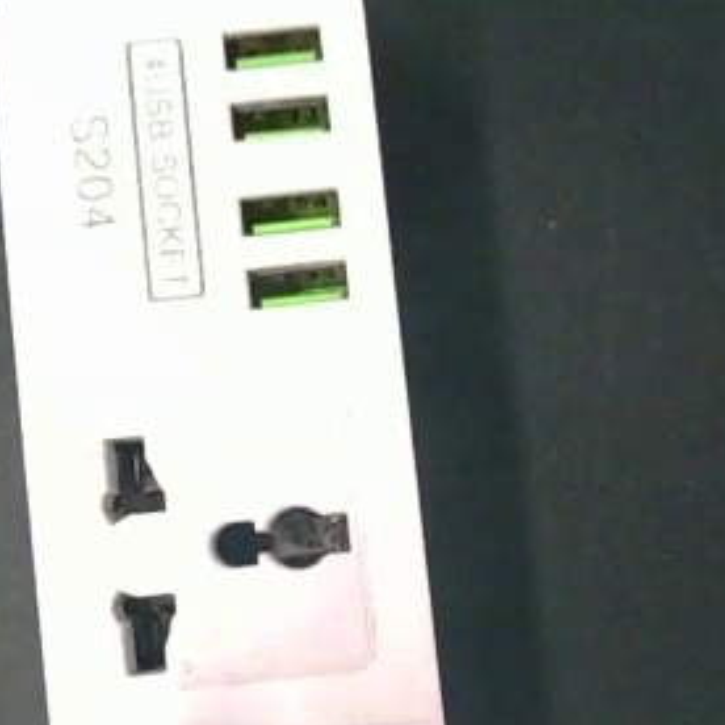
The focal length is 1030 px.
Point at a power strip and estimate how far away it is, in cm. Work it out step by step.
Location: (216, 434)
Edge pixels: (35, 558), (419, 516)
Apparent size = √((419 - 35)² + (558 - 516)²) = 386 px
True size ≈ 4.8 cm
Distance from the camera = focal length × true size / apparent size = 1030 × 4.8 / 386 = 12.8 cm
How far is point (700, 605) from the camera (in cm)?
15.9
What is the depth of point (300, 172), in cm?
13.1
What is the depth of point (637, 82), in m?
0.163
